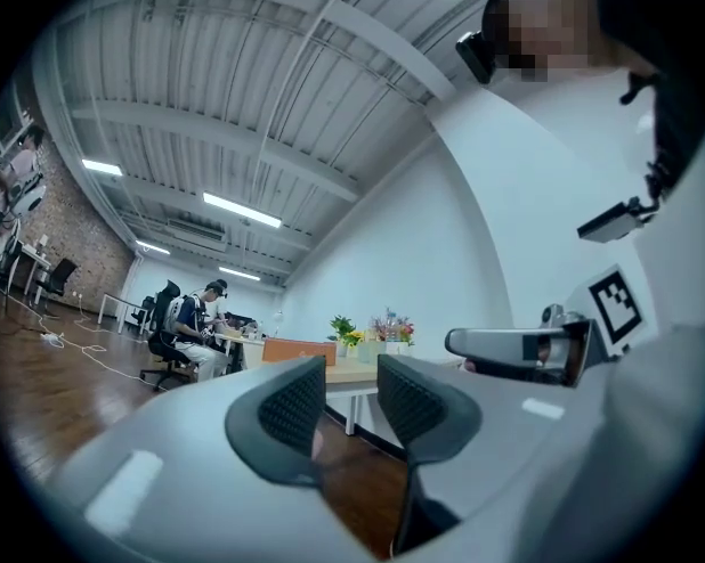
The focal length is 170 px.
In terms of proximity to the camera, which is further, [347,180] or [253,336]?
[347,180]

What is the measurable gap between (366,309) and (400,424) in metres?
1.701

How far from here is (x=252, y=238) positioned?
12.729 feet

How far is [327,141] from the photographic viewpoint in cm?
177.2

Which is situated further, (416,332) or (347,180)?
(347,180)

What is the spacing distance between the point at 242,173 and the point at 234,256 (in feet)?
9.268

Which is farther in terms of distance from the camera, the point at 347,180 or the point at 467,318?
the point at 347,180

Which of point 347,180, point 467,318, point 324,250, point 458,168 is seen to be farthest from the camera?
point 324,250

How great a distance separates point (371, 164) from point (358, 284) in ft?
5.356

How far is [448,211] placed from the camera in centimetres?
116.9

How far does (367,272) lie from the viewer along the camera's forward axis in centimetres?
189.4

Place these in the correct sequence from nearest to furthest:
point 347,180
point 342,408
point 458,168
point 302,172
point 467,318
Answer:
point 467,318 → point 458,168 → point 342,408 → point 302,172 → point 347,180

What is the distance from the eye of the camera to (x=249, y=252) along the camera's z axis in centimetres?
440.9

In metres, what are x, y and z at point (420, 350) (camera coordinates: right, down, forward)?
(0.489, 0.502, 1.154)

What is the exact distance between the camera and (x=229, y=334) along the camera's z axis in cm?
169.5

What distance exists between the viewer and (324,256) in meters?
3.100

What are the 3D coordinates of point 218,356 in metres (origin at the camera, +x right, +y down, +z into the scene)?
(-1.688, 0.960, 1.763)

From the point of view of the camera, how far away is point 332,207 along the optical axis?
2.867 m

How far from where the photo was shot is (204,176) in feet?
6.790

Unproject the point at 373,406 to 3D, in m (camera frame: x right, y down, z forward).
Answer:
(0.170, 1.013, 1.219)

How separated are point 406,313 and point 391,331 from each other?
0.685 metres

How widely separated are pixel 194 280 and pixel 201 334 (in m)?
3.909

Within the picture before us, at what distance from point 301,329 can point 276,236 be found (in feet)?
6.438
